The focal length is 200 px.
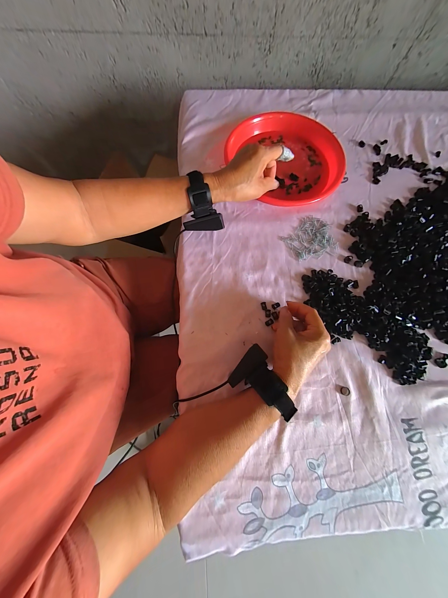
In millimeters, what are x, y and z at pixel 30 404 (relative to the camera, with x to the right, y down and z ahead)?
(-184, 101, 186)

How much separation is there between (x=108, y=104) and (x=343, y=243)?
0.893 m

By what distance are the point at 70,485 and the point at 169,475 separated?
97 mm

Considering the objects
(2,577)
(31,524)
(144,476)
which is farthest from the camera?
(144,476)

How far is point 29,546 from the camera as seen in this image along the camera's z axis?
145mm

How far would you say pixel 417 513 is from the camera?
27.4cm

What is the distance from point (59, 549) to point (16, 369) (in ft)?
0.483

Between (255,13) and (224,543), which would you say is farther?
(255,13)

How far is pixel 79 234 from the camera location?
0.289 metres

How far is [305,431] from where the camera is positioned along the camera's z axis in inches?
11.86

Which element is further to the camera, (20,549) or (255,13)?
(255,13)

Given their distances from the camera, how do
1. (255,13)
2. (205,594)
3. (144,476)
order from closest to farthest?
(144,476)
(255,13)
(205,594)

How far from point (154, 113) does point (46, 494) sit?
1.006m

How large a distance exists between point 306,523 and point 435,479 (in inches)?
7.90

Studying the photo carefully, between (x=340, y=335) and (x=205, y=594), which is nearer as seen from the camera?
(x=340, y=335)

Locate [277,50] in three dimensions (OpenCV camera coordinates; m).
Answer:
(0.159, -0.738, 0.581)

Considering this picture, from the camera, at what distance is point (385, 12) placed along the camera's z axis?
52.9 cm

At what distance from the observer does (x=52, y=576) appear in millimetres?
143

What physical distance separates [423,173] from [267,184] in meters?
0.409

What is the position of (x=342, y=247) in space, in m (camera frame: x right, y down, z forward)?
(0.237, -0.103, 0.391)

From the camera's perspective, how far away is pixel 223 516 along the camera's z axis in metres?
0.269

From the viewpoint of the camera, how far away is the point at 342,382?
322 millimetres

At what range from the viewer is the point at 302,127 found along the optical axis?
0.449m
